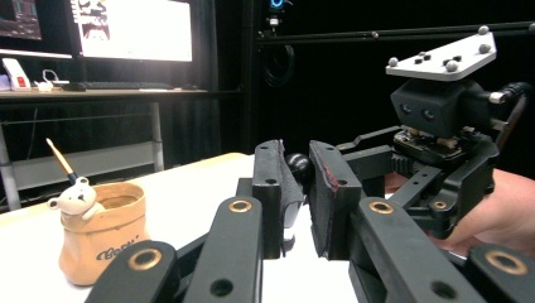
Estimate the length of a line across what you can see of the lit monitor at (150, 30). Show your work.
Actual size: about 63.3 cm
Endpoints: (78, 30), (191, 30)
Size in pixels = 191 - 78 = 113 px
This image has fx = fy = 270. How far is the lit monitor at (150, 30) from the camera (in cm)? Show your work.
Depth = focal length * actual size / size in pixels = 270 * 63.3 / 113 = 151.2 cm
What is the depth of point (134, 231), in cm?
27.5
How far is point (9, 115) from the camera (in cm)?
136.4
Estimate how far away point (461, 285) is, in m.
0.045
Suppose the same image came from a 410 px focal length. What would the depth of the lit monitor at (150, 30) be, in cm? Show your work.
Depth = focal length * actual size / size in pixels = 410 * 63.3 / 113 = 229.7 cm
